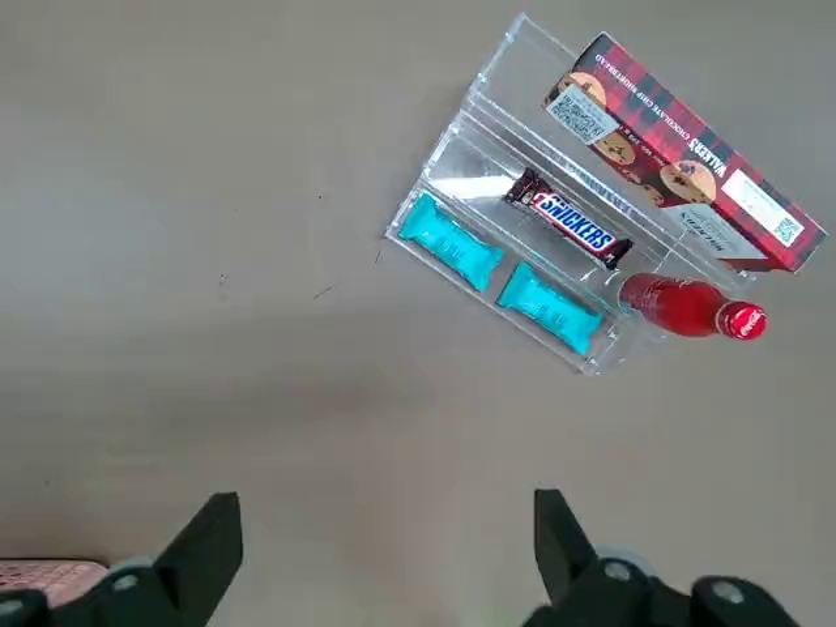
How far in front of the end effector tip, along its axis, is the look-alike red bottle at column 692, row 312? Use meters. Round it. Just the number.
0.27
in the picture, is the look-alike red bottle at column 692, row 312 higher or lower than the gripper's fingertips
higher
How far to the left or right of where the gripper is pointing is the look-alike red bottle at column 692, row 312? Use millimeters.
right by 236
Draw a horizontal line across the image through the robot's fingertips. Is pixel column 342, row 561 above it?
no
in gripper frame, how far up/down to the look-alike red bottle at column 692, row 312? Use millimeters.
up by 26
